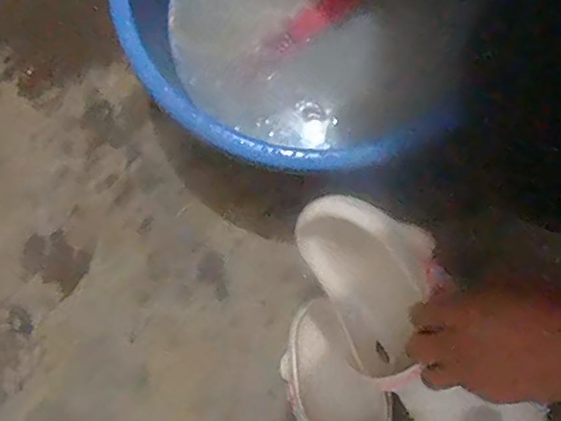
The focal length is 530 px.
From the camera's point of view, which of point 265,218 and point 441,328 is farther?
point 265,218

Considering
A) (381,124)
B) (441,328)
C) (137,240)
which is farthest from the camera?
(137,240)

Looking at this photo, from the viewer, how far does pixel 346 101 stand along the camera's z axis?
531 mm

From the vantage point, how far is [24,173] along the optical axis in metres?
0.58

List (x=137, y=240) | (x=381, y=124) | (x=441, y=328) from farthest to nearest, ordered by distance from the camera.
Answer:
1. (x=137, y=240)
2. (x=381, y=124)
3. (x=441, y=328)

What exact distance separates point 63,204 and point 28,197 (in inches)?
1.68

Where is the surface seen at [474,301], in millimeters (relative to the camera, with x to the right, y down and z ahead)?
(125, 59, 342)

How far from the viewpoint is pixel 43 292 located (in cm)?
55.4

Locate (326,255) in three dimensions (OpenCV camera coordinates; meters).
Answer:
(0.036, 0.036, 0.419)

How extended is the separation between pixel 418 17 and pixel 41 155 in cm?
42.8

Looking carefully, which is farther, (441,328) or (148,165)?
(148,165)

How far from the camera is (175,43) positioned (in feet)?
1.81

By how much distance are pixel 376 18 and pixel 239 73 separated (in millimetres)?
151

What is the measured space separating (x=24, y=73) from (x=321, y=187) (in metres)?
0.37

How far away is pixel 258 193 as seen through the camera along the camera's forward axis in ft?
1.78

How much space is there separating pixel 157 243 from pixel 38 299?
13.8cm

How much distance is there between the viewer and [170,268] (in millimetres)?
556

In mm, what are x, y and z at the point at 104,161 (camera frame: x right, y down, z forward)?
(-194, -54, 577)

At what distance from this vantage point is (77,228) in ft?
1.85

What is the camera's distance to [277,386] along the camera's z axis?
0.54 metres

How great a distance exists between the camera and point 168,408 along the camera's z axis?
0.53 meters

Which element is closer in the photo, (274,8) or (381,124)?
(381,124)

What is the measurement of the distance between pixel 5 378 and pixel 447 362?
444mm
